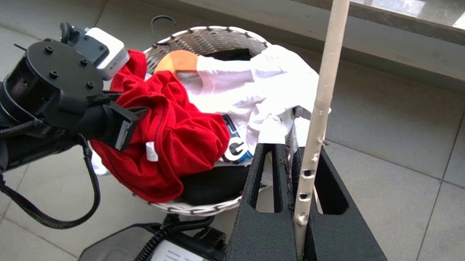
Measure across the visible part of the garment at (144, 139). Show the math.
Actual size ~ 18.2 cm
Edges: (114, 175), (185, 92)
Size in pixels = sqrt((185 - 114)**2 + (175 - 92)**2) = 109 px
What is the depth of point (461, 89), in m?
0.73
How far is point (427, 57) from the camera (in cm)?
66.0
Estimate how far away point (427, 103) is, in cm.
76.1
